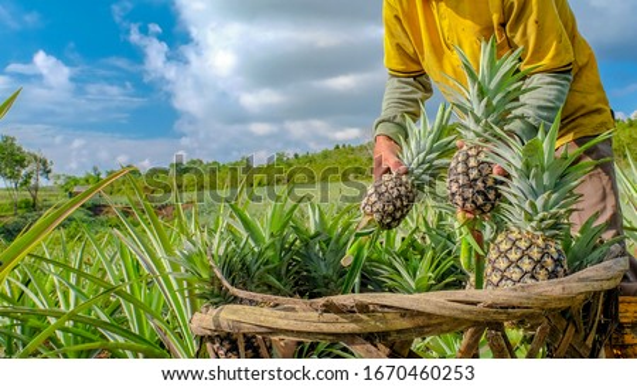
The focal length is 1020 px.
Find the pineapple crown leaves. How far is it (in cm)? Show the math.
Pixel: (540, 177)
Opposite edges: (530, 141), (554, 234)
Size in the image = sqrt((554 - 530)^2 + (234 - 141)^2) = 96 px
Real size ≈ 18.1 cm
Depth = focal length * real size / size in the image = 1020 * 18.1 / 96 = 192.3 cm
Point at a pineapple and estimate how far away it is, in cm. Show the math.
Pixel: (479, 114)
Opposite edges: (466, 211), (494, 40)
Size in the image = sqrt((494 - 466)^2 + (211 - 40)^2) = 173 px
Real size ≈ 33.9 cm
Depth = focal length * real size / size in the image = 1020 * 33.9 / 173 = 199.9 cm
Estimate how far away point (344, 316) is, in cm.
181.7
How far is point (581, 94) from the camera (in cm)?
261.3
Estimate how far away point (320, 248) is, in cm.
225.6
